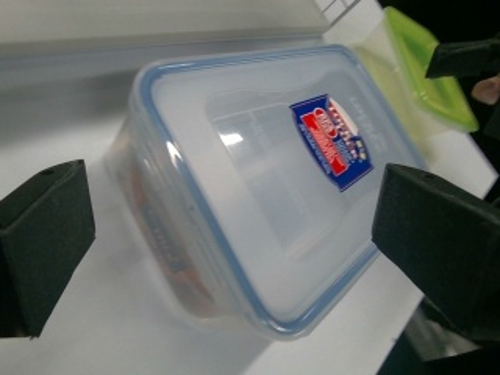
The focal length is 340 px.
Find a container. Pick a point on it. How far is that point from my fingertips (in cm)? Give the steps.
Where the fingertips would meet: at (241, 207), depth ~ 11.2 cm
Container: at (263, 136), depth ~ 15.1 cm
Ahead = object depth - fingertip depth = 15.1 - 11.2 = 3.9 cm
Right of the fingertips ~ 1.3 cm
Down from the fingertips ~ -2.9 cm
Total distance = sqrt(ahead**2 + right**2 + down**2) = sqrt(3.9**2 + 1.3**2 + (-2.9)**2) = 5.0 cm
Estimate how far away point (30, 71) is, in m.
0.182
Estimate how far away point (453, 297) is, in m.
0.074
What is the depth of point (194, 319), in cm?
17.6
